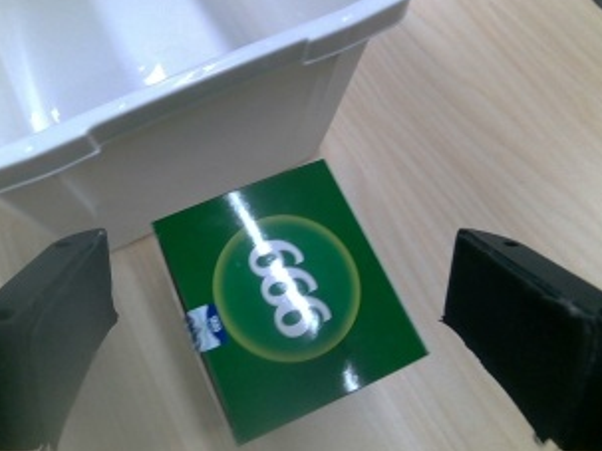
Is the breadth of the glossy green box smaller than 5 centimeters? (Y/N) N
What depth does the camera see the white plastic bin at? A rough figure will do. ~15 centimeters
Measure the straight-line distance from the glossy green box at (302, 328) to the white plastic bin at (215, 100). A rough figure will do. ~9 centimeters
